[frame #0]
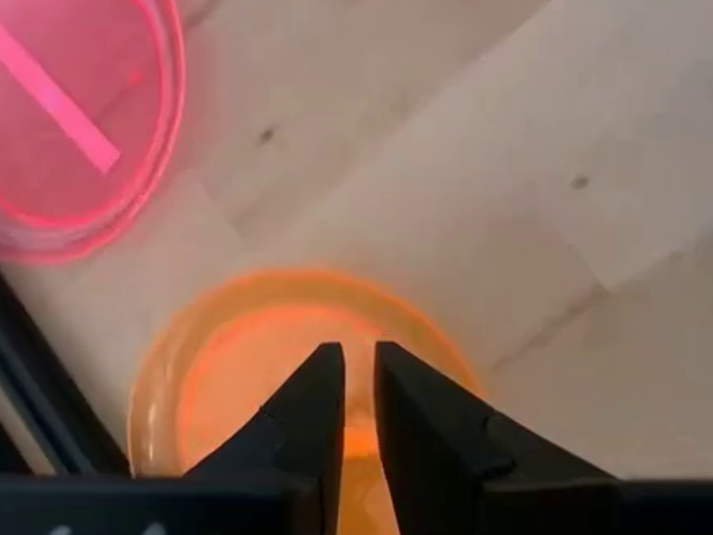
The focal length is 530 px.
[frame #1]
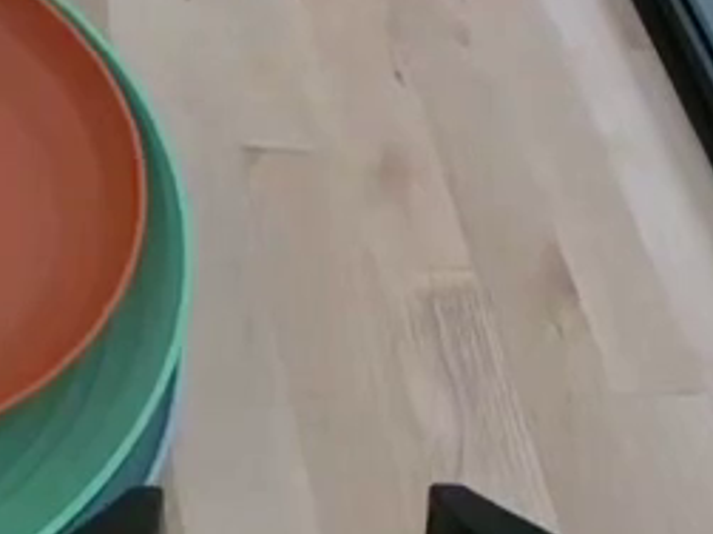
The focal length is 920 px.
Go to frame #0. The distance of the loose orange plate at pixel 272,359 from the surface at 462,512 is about 17 centimetres.
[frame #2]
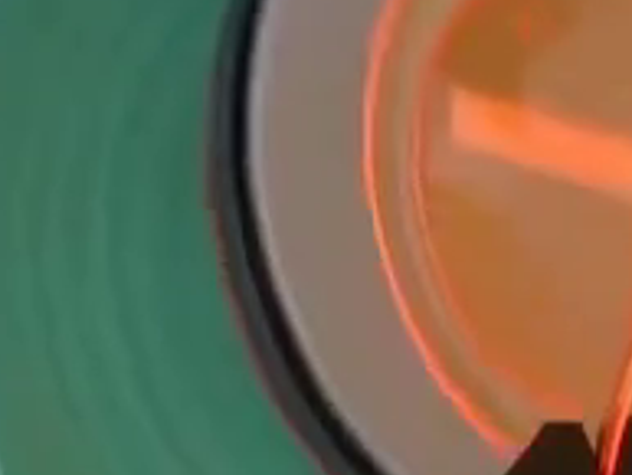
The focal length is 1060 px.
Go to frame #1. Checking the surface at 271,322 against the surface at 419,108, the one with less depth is the surface at 271,322.
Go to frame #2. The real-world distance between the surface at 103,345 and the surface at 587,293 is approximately 10 centimetres.
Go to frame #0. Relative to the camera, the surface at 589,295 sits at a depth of 19 centimetres.
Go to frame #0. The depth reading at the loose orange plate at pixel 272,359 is 22 centimetres.
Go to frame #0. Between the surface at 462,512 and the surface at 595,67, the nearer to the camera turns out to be the surface at 462,512.
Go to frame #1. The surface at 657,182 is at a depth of 47 centimetres.
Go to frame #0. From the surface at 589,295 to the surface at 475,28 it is 10 centimetres.
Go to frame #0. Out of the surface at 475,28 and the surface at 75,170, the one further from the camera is the surface at 75,170.
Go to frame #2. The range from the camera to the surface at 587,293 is 23 centimetres.
